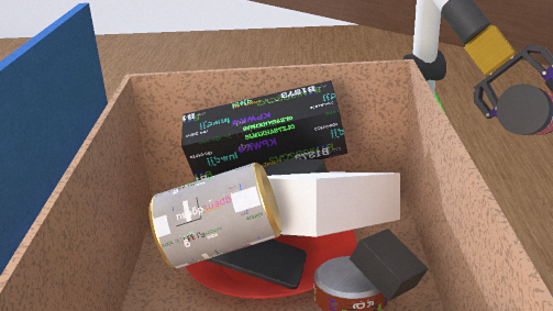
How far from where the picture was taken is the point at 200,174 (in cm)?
87.4

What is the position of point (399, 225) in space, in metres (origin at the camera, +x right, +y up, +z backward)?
(0.175, -0.100, -0.942)

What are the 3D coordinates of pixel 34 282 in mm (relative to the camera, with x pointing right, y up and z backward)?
(-200, -105, -564)

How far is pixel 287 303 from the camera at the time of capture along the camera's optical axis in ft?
2.64

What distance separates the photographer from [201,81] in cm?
93.4

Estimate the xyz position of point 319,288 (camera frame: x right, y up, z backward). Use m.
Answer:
(0.048, -0.147, -0.739)

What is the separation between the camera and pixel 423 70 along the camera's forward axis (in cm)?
111.5

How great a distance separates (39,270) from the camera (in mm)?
574

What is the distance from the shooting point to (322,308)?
2.436ft

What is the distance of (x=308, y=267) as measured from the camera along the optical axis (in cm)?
86.1

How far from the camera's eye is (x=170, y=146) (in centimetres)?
97.8

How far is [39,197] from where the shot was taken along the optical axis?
1.11 m
